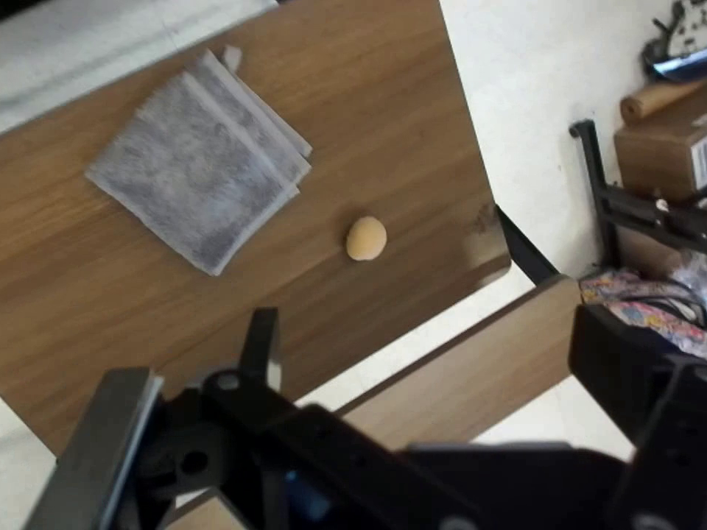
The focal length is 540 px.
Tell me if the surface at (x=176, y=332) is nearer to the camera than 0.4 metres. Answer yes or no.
No.
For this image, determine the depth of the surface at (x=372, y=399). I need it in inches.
I'd say 23.9 inches.
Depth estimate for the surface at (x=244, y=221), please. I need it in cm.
It's roughly 59.9 centimetres from the lens.
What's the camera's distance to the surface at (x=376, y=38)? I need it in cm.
Its depth is about 58.8 centimetres.
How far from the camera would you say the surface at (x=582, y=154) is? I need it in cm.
The camera is 165.0 centimetres from the surface at (x=582, y=154).
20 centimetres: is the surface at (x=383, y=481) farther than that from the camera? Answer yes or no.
No.
